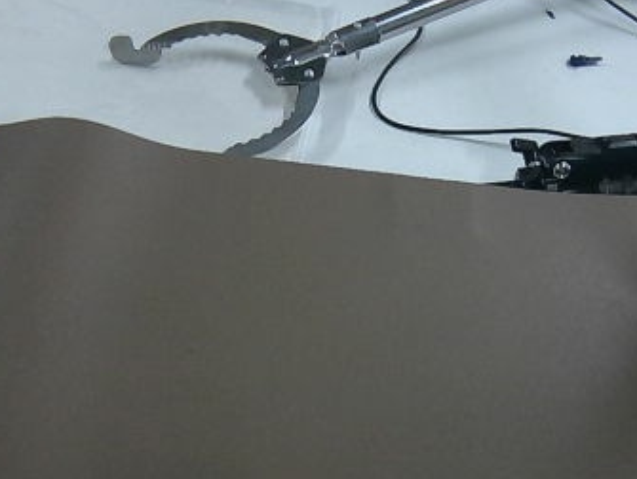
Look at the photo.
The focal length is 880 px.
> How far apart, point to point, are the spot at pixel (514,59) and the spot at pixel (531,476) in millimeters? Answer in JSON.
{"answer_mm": 418}
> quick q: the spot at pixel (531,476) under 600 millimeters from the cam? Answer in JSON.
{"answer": true}
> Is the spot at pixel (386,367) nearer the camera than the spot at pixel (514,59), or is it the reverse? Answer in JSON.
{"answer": "spot at pixel (386,367)"}
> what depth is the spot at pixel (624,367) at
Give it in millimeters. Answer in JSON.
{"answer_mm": 373}
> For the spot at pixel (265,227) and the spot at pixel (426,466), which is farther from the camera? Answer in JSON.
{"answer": "spot at pixel (265,227)"}
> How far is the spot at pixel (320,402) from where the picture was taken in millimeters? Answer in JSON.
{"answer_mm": 354}
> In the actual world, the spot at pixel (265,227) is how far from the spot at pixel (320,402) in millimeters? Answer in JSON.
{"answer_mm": 94}
